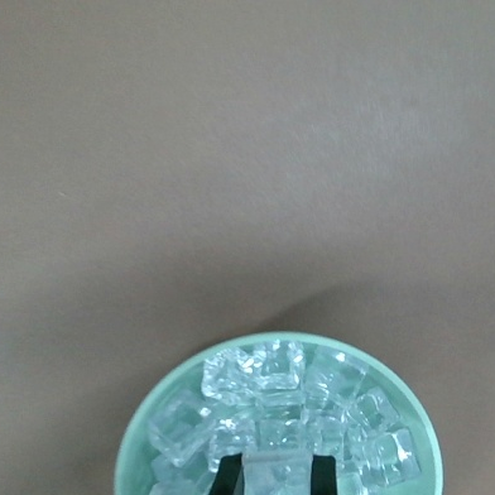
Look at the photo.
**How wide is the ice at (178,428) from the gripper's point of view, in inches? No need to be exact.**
1 inch

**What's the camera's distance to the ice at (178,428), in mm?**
211 millimetres

